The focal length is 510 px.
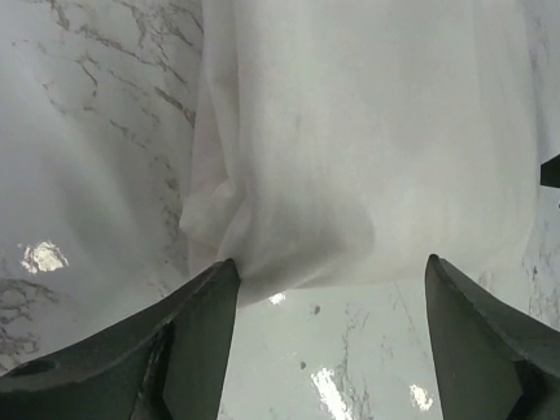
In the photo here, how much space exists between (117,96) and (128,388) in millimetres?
104

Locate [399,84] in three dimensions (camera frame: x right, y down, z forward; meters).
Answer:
(0.047, -0.049, 0.196)

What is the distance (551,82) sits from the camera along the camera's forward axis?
1.425ft

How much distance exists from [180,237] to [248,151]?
43 millimetres

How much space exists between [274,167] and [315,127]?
0.022m

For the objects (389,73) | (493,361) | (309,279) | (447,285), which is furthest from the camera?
(389,73)

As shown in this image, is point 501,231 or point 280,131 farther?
point 501,231

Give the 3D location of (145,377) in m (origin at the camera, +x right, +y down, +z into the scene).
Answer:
(-0.021, 0.026, 0.082)

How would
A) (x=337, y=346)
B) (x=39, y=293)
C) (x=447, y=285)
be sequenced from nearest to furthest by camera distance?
(x=447, y=285)
(x=39, y=293)
(x=337, y=346)

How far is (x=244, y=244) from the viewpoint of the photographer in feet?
0.486

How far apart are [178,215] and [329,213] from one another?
0.050m

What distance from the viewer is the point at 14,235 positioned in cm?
13.7

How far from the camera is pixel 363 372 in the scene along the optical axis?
233 mm

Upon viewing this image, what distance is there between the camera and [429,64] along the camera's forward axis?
21.0 cm

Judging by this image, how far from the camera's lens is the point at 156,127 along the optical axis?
0.543 ft

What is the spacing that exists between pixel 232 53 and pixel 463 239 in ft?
0.447

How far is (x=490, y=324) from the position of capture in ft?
0.299

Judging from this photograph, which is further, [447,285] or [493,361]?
[447,285]

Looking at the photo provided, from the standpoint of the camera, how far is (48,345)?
141 millimetres

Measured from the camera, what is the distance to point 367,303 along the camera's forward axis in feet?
0.775

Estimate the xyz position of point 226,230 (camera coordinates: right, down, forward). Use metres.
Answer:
(-0.016, 0.006, 0.155)

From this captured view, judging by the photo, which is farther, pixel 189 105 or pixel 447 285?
pixel 189 105

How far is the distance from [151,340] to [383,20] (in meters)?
0.154
